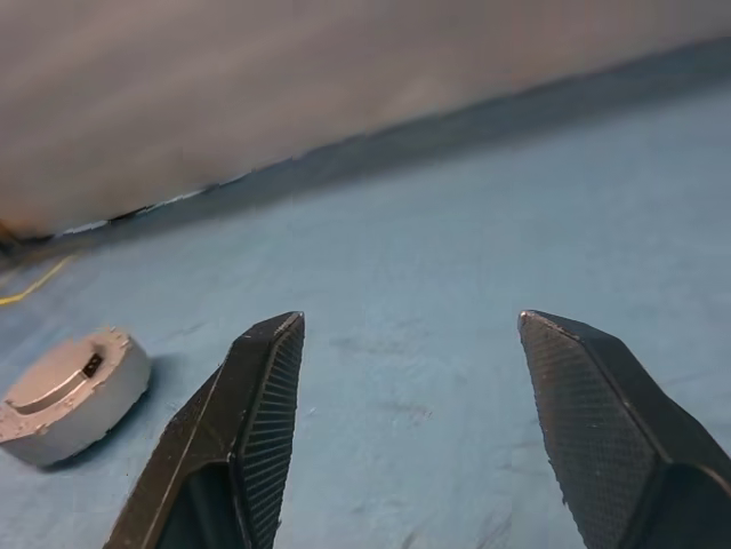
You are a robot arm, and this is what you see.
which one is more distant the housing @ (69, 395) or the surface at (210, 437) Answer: It would be the housing @ (69, 395).
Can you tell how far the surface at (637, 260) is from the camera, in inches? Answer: Somewhere near 9.7in.
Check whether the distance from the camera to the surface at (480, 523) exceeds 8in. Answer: No.
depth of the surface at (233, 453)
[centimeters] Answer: I'd say 6.1cm.
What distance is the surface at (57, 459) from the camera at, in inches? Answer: Approximately 10.9in.
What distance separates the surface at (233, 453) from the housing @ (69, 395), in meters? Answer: Looks like 0.280m.
